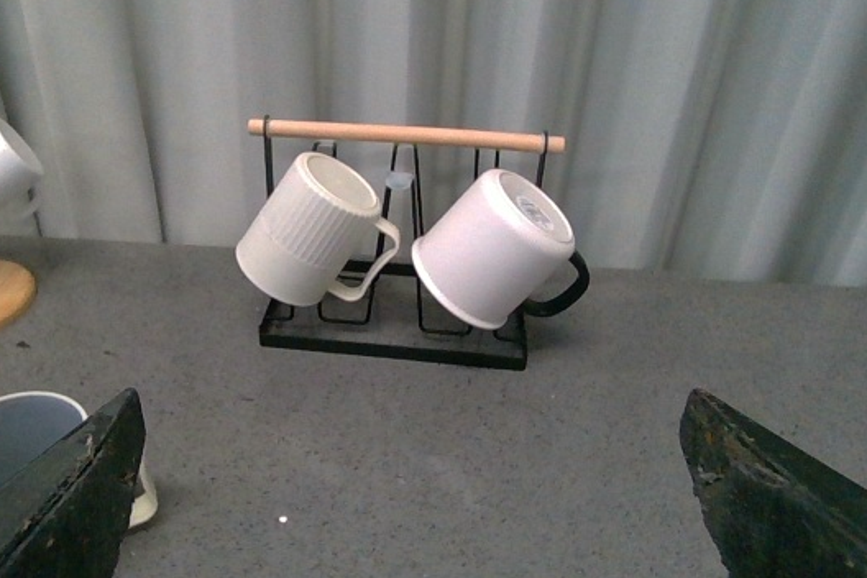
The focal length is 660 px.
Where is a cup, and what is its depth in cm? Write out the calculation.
Pixel: (321, 211)
Endpoints: (280, 299), (364, 179)
Apparent size = √((364 − 280)² + (299 − 179)²) = 146 px
Actual size ≈ 11.4 cm
Depth = focal length × actual size / apparent size = 660 × 11.4 / 146 = 51.5 cm
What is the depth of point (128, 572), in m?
0.380
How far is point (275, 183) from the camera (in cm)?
57.4
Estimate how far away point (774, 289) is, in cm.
64.3
